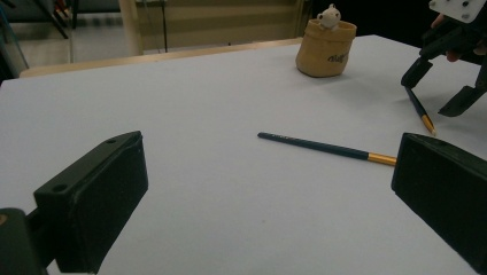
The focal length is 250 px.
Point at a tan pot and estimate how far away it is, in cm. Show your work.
Position in the image: (322, 59)
Opposite edges: (303, 41), (349, 55)
Span in the image = √((349 - 303)² + (55 - 41)²) = 48 px
Physical span ≈ 7.8 cm
Distance from the camera = focal length · physical span / span in the image = 250 · 7.8 / 48 = 40.6 cm
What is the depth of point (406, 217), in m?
0.192
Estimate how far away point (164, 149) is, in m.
0.237
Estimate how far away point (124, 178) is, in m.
0.076
